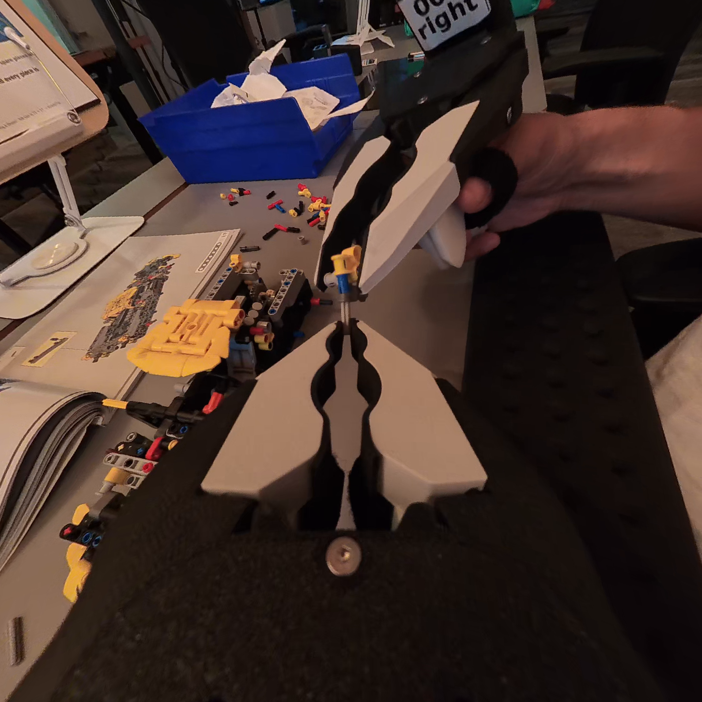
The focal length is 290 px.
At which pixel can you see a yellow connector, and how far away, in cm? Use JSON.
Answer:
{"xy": [346, 258], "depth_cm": 12.6}

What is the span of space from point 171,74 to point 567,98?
4446 mm

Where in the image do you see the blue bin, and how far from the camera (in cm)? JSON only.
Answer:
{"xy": [246, 140], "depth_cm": 43.1}

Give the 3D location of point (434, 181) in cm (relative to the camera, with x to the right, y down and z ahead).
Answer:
(3.5, -7.1, 12.4)

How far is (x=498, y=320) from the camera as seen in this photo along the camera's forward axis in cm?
20.9

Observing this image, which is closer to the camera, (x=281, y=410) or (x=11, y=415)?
(x=281, y=410)

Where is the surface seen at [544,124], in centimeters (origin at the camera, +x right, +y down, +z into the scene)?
(11.2, -13.1, 17.0)

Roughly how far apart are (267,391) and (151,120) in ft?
1.905

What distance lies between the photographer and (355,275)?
13.1cm

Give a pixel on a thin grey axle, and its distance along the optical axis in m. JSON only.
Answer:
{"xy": [344, 309], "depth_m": 0.138}

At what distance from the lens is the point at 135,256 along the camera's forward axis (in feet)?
1.303

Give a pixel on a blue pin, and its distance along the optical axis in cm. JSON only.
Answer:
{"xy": [343, 282], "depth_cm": 12.8}

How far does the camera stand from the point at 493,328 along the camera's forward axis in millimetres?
207

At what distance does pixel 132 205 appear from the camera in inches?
20.38

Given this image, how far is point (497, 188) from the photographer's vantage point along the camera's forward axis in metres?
0.143

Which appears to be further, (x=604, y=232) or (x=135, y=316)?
(x=135, y=316)

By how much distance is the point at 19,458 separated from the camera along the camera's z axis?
0.621ft

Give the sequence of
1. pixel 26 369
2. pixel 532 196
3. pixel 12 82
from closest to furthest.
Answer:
pixel 532 196 → pixel 26 369 → pixel 12 82

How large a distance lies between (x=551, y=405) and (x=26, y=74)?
60.7 centimetres

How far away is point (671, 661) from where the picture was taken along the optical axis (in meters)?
0.104

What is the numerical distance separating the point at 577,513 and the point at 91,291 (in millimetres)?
503
